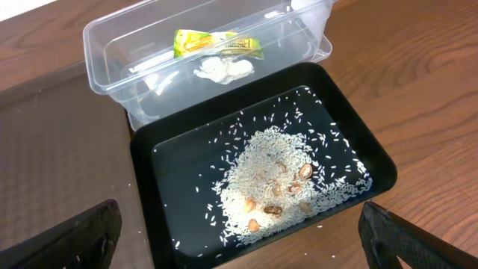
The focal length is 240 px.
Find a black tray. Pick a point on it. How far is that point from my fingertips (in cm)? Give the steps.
Where the fingertips would meet: at (236, 222), depth ~ 9.5 cm
Black tray: at (175, 149), depth ~ 33.1 cm
Forward = object depth - fingertip depth = 33.1 - 9.5 = 23.6 cm
Right of the fingertips ~ -8.4 cm
Down from the fingertips ~ -1.4 cm
Total distance = sqrt(forward**2 + right**2 + down**2) = sqrt(23.6**2 + (-8.4)**2 + (-1.4)**2) = 25.1 cm
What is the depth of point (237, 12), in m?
0.397
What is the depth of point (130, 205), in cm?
30.5
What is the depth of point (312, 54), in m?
0.362
